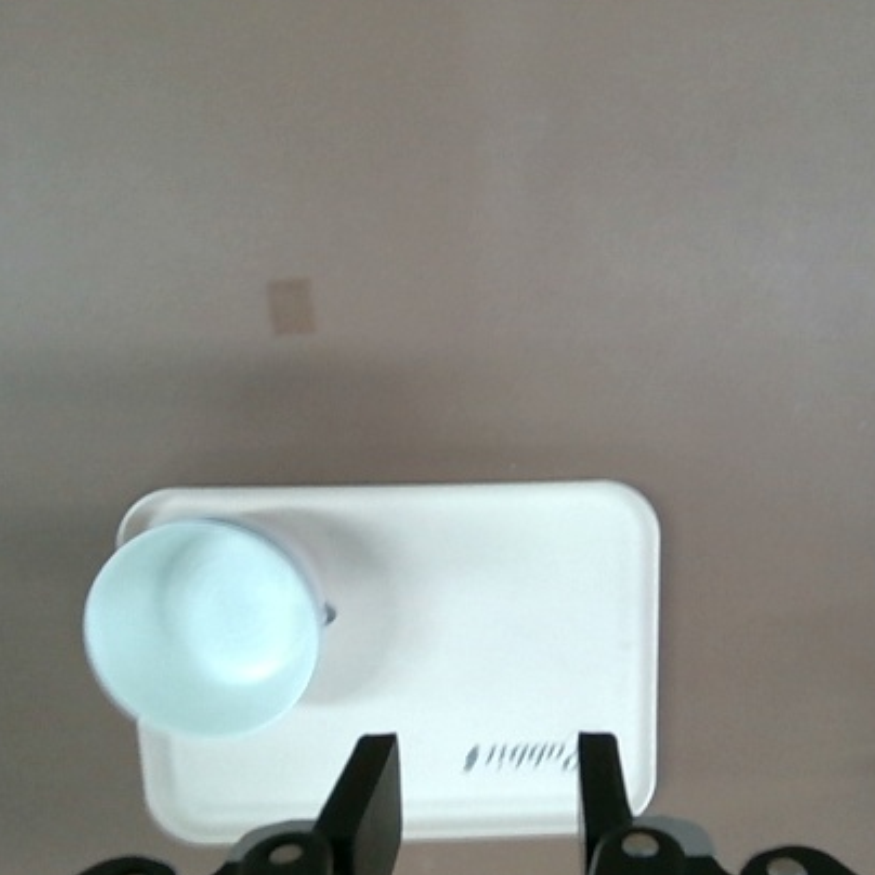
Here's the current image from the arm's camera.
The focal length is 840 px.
Question: What's the minimum gripper opening that fits around the pale cup?
Answer: 0.12 meters

Question: At what distance from the camera does the pale cup appear?
Answer: 0.47 meters

